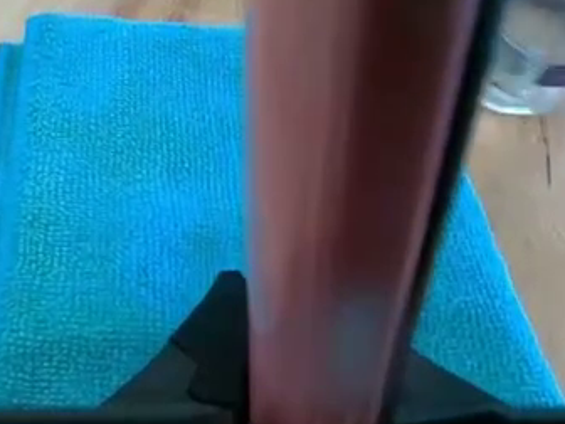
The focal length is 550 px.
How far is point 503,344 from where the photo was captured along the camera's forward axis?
0.503 feet

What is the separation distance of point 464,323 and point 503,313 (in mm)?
13

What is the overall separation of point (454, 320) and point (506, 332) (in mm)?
15

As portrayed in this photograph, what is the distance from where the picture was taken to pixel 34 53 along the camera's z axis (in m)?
0.172

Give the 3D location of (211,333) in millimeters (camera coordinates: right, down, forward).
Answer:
(-10, 17, 77)

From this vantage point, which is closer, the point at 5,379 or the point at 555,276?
the point at 5,379

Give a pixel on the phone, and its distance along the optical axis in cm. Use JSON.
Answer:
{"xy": [362, 153], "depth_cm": 4.6}

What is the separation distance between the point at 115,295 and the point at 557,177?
0.570 feet

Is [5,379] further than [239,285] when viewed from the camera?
Yes

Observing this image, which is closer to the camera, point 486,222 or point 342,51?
point 342,51

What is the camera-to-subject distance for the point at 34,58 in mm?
171

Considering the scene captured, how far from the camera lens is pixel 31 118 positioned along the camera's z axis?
16.0cm

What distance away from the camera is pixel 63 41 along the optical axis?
177mm

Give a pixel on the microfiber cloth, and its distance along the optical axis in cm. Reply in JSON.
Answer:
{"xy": [110, 204], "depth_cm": 15.0}

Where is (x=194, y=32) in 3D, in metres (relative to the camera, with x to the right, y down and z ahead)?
(-0.032, -0.064, 0.191)

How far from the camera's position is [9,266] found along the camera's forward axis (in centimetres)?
13.6

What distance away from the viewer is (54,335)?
128 mm

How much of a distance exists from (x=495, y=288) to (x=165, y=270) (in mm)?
95

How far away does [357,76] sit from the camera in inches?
1.69
